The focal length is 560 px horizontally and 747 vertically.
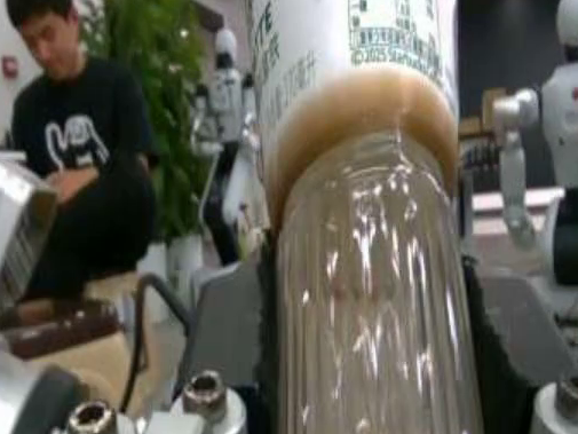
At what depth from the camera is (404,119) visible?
0.401 feet

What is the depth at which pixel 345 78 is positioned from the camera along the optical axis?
0.123m

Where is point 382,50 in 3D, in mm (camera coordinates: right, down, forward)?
(21, -27, 123)

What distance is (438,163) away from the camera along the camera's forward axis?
4.92 inches

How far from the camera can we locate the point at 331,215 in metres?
0.113

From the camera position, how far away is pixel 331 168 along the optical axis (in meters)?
0.119

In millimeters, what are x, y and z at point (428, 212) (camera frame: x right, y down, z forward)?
(29, -1, 113)

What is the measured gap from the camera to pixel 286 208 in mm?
127

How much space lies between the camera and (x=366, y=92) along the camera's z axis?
0.399 feet

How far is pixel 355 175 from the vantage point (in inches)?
4.56

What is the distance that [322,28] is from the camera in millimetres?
127
